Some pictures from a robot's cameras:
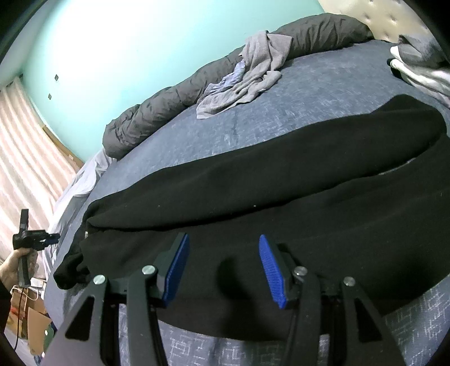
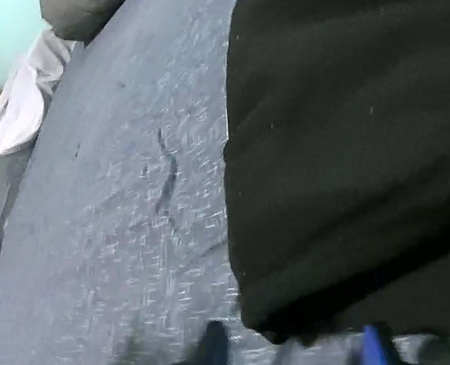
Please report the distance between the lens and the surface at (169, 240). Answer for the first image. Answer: 8.7 inches.
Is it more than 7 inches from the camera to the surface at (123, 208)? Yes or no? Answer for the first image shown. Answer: Yes.
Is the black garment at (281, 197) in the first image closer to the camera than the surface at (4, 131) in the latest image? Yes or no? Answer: Yes.
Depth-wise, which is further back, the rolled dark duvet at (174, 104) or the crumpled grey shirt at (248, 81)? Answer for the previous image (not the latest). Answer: The rolled dark duvet.
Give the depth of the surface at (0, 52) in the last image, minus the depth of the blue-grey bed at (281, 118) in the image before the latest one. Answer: 51.8 inches.
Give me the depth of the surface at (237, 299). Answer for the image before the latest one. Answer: 4.8 inches.
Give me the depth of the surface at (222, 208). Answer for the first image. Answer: 7.6 inches.
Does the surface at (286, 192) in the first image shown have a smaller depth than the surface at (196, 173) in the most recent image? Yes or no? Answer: Yes.
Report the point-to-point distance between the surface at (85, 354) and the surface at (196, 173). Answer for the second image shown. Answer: 8.0 inches.
